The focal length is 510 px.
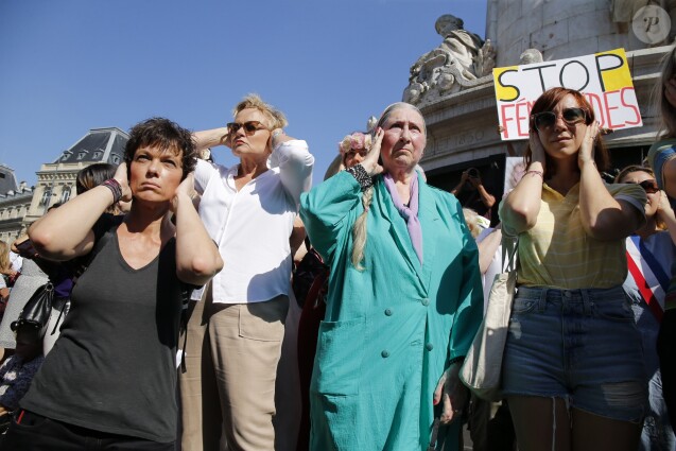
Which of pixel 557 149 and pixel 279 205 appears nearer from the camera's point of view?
pixel 557 149

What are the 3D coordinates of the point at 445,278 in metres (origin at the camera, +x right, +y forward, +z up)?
(0.50, 2.40, -0.25)

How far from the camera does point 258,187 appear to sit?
3.05m

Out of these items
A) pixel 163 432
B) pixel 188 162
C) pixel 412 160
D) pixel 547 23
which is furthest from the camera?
pixel 547 23

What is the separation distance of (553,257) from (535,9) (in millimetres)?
8370

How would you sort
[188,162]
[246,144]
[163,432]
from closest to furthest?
[163,432]
[188,162]
[246,144]

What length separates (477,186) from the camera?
23.8ft

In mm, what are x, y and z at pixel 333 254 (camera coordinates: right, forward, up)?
(-21, 2480, -140)

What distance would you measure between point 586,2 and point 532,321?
27.2ft

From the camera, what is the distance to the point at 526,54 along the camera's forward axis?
24.8ft

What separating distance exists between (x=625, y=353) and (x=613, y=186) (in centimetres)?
81

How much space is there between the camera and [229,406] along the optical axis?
251 cm

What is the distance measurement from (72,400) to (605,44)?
9.01 metres

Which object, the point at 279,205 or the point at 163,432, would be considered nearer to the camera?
the point at 163,432

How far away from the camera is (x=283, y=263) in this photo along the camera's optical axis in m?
2.88

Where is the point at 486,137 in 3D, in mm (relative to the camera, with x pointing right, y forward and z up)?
(2480, 8500, 1470)

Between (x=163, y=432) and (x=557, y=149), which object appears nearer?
(x=163, y=432)

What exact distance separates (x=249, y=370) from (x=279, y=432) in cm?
58

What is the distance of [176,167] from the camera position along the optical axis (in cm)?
218

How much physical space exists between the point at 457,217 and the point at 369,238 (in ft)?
1.91

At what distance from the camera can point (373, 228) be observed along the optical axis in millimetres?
2424

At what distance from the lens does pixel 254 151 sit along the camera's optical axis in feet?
10.4

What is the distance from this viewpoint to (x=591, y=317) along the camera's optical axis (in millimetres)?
1993
